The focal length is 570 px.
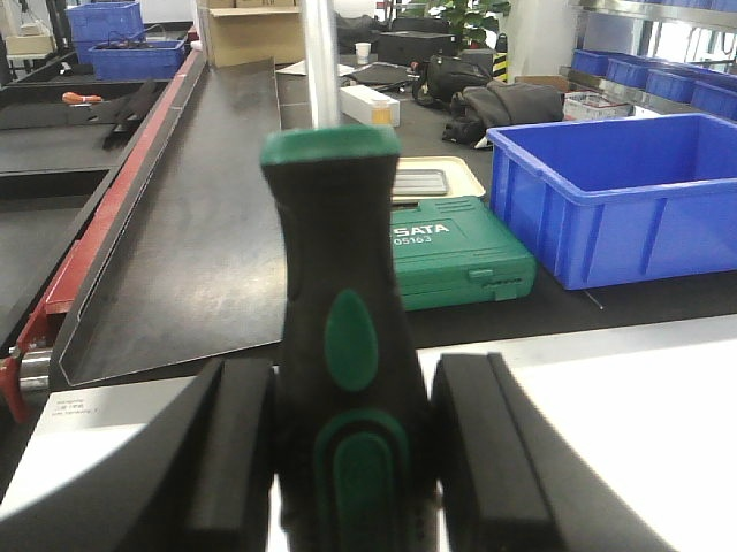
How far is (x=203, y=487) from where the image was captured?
0.080 meters

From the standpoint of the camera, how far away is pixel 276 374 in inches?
4.11

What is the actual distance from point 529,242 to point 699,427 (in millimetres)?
400

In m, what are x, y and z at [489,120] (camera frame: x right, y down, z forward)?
(0.349, -0.346, 1.501)

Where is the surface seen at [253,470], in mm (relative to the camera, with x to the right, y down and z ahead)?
(-16, 33, 86)

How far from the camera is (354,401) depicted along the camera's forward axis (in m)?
0.096

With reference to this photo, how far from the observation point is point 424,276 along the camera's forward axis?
83.4 cm

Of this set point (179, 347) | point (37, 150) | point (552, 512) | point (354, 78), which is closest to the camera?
point (552, 512)

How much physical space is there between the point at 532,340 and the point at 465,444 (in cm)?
81.7

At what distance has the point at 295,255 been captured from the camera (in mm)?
100

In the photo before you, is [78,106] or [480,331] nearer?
[480,331]

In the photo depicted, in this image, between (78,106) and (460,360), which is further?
(78,106)

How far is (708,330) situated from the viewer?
2.853ft

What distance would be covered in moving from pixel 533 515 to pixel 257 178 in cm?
124.8

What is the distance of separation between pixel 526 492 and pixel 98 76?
3155mm

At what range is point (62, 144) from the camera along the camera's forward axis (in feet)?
6.393

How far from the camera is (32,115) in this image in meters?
2.234

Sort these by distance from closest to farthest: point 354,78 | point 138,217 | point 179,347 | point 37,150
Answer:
point 179,347
point 138,217
point 37,150
point 354,78

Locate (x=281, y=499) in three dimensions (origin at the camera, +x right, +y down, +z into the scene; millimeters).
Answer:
(-14, 46, 105)

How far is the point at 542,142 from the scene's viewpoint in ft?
3.674

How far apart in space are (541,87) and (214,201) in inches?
38.03
